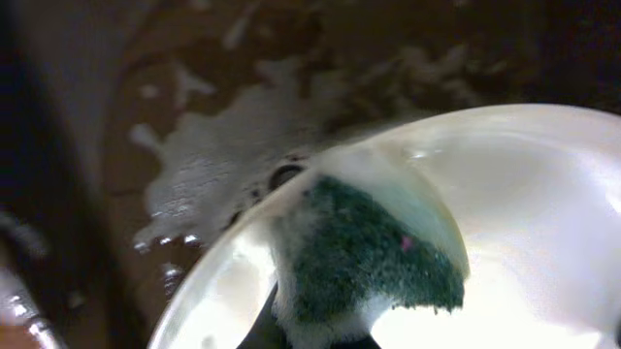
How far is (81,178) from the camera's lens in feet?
0.26

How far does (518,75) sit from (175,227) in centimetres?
10.5

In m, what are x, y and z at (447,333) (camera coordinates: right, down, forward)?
(0.050, 0.059, 0.116)

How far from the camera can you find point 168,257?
0.09 metres

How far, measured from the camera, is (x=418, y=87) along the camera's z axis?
0.277 ft

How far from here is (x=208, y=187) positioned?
8.5 cm

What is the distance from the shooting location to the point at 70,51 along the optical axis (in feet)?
0.23

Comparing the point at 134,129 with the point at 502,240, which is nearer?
the point at 134,129

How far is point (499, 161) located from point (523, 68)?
0.087ft

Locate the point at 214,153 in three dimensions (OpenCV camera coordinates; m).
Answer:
(-0.025, -0.006, 0.083)

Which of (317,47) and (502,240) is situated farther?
(502,240)

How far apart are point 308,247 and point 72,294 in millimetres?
71

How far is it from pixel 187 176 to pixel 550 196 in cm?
10.9

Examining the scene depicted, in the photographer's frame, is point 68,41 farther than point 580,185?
No

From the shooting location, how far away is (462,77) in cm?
8.5

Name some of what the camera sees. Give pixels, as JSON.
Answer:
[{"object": "sponge", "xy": [374, 257]}]

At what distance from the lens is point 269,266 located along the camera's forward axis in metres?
0.09

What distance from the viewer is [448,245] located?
0.10 m
